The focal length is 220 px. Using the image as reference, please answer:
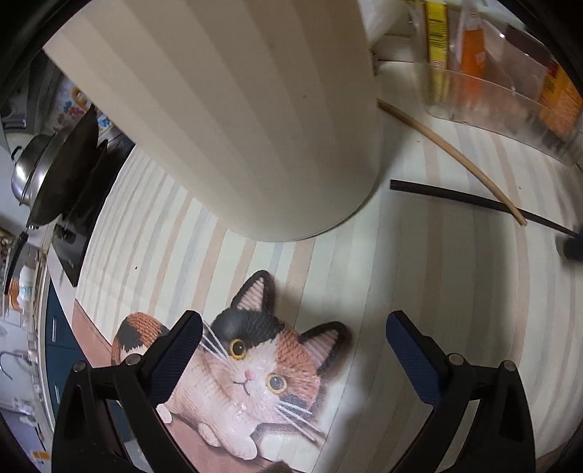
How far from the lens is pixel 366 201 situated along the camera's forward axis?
0.158 m

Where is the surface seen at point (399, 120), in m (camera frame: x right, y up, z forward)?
(0.101, 0.120, 0.170)

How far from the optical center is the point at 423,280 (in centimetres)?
12.7

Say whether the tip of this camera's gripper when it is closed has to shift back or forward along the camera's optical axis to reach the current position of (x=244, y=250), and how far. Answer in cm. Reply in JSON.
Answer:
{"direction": "forward", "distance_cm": 4.7}

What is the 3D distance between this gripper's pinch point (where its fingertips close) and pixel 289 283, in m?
0.028

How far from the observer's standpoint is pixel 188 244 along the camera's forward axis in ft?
0.659

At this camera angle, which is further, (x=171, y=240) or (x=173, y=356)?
(x=171, y=240)

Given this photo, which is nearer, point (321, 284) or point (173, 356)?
point (173, 356)

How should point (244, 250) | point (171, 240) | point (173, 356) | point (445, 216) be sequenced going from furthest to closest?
point (171, 240) → point (244, 250) → point (445, 216) → point (173, 356)

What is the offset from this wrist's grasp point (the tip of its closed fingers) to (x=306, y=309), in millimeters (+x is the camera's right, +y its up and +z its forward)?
(9, -8, 16)

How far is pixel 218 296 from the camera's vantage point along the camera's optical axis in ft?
0.563

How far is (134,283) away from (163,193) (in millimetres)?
119

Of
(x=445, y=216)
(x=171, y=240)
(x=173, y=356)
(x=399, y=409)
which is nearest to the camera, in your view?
(x=173, y=356)

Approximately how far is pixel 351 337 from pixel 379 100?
0.216 meters

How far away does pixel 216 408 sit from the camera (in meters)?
0.138

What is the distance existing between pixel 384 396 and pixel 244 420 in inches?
4.09

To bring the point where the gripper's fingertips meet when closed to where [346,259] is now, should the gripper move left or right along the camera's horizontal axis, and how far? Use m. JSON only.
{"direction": "right", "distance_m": 0.037}

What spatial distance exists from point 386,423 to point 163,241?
265mm

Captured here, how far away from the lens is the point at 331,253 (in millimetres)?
154

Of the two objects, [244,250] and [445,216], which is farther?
[244,250]

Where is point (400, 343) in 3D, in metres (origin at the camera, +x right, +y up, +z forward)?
(0.049, -0.044, 0.087)

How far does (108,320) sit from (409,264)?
354 mm

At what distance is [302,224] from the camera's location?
14.9cm

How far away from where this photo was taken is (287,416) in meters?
0.123

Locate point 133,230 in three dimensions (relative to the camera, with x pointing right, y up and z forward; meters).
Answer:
(-0.216, 0.023, 0.247)

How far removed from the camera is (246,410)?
0.432 feet
